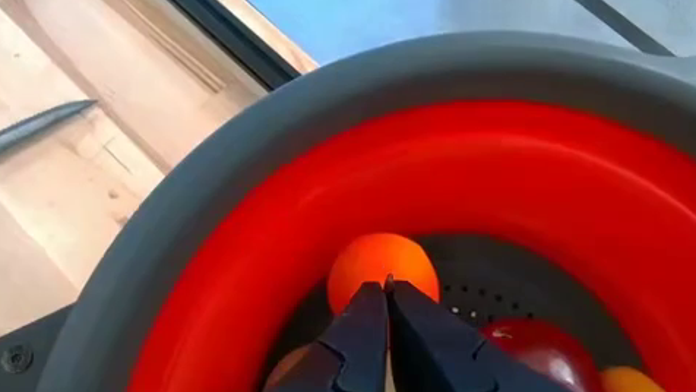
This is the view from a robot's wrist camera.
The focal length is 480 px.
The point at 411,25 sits 58 in from the camera.
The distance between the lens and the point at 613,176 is 5 in.
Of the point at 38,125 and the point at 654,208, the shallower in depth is the point at 654,208.
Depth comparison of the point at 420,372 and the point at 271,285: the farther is the point at 271,285.
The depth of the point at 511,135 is 5 in.
